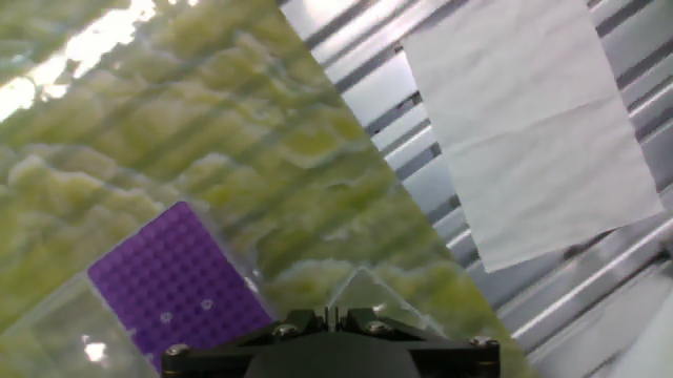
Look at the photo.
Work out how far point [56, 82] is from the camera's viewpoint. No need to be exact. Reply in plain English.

The image puts point [56, 82] at a depth of 41 cm.

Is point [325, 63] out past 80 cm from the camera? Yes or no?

No

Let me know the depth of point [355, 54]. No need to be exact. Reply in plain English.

From the viewpoint of this photo, point [355, 54] is 38 cm away.

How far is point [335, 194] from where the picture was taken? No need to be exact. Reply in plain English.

The distance from the camera to point [335, 194] is 37 cm.

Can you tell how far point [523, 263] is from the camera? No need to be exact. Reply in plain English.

The distance from the camera to point [523, 263] is 34 cm.

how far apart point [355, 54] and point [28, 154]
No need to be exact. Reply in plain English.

Straight-line distance, point [355, 54] to point [28, 154]: 29 cm.

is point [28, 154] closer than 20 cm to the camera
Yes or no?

No

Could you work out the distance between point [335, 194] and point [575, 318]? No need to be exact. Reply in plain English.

Point [335, 194] and point [575, 318] are 19 cm apart.

